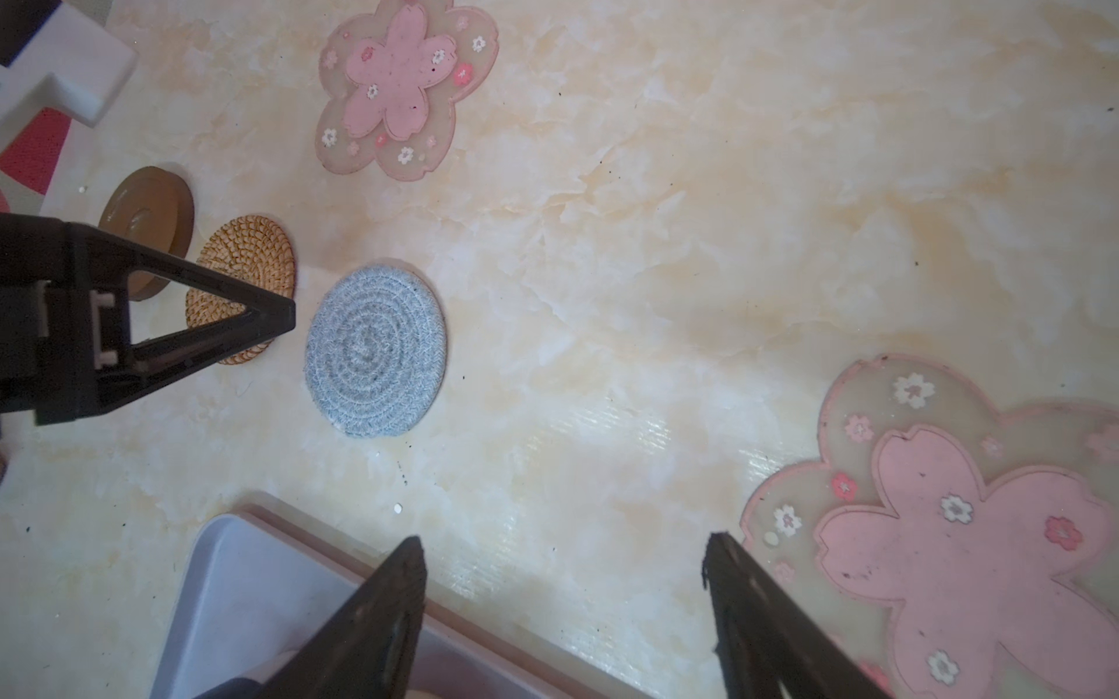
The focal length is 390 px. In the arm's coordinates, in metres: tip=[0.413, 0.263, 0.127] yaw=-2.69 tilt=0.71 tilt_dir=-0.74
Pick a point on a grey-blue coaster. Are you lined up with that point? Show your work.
Grey-blue coaster: pixel (375, 367)
Where the gripper would land, going straight down: (627, 482)
Offset right in the picture ≈ -0.162 m
Offset up in the picture ≈ 0.060 m
Picture right, in the arm's axes = (cos(yaw), sin(yaw)) = (cos(-2.69), sin(-2.69)) = (-0.900, -0.436)
Picture up, in the arm's axes = (-sin(yaw), cos(yaw)) = (0.436, -0.900)
Move = offset right × picture right + offset up × picture up = -0.162 × (-0.900, -0.436) + 0.060 × (0.436, -0.900) = (0.172, 0.017) m
Target = tip + move = (0.413, 0.263) + (0.172, 0.017) = (0.585, 0.280) m
Length of the move = √(0.172² + 0.017²) = 0.173 m
Lined up (within 0.02 m)? 0.173 ≥ 0.02, so no
